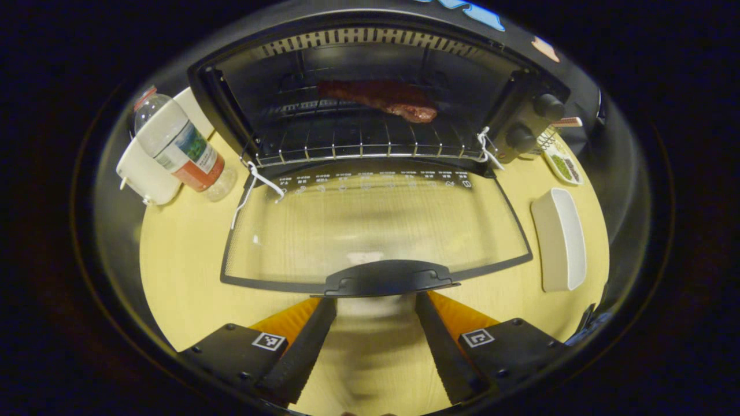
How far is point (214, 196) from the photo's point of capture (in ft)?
0.584

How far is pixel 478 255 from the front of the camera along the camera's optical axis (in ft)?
0.545

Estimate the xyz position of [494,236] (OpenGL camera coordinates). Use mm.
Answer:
(140, -31, -175)

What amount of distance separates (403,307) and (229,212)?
0.765 ft

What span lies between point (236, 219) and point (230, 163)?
120 mm

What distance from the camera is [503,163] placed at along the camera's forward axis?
195mm

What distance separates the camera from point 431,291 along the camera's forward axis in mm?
135

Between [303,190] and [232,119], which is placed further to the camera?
[303,190]

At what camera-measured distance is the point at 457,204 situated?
190 mm

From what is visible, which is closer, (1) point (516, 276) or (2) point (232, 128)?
(2) point (232, 128)

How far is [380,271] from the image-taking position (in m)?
0.112

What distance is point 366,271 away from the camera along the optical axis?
0.113 m

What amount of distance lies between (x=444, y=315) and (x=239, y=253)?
0.679 feet

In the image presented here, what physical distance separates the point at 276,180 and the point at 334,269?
5.40 inches

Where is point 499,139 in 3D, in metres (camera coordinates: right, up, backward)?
(0.137, 0.089, -0.150)

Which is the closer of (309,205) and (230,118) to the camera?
(230,118)

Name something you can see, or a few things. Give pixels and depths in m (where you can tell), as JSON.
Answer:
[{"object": "white appliance", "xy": [144, 173]}, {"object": "white rectangular tray", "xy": [558, 240]}, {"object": "wire rack", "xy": [370, 142]}, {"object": "door handle", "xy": [388, 277], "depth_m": 0.109}, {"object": "water bottle", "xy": [176, 144]}, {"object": "black electric oven", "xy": [523, 86]}]

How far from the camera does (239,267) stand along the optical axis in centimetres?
15.6
